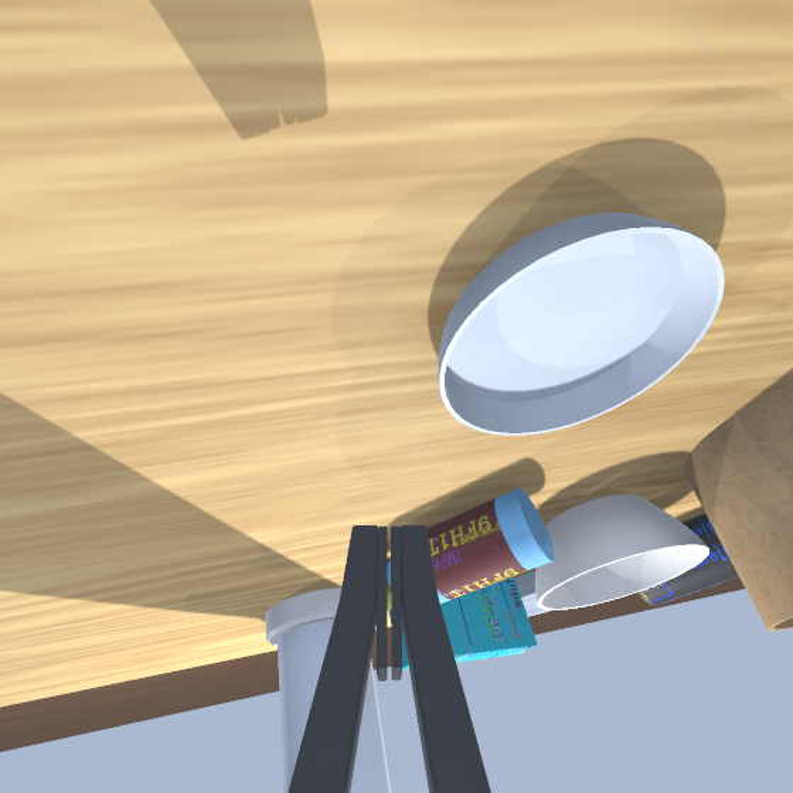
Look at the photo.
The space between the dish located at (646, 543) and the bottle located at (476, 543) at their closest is 0.03 m.
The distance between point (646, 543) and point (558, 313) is 0.19 m.
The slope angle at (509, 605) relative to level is 90°.
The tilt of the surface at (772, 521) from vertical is 4°.
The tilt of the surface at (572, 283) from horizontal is 0°.
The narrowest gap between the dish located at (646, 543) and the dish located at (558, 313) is 0.13 m.
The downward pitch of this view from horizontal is 37°.
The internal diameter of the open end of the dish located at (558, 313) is 0.10 m.
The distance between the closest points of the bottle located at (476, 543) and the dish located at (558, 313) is 0.07 m.
